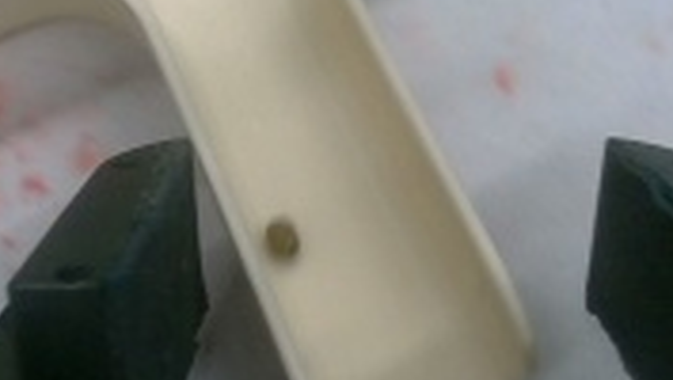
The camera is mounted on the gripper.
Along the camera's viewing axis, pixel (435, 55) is 12.2 cm out.
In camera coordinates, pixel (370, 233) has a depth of 11.5 cm.
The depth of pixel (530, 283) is 11.4 cm.
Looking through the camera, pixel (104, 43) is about 12.1 cm away.
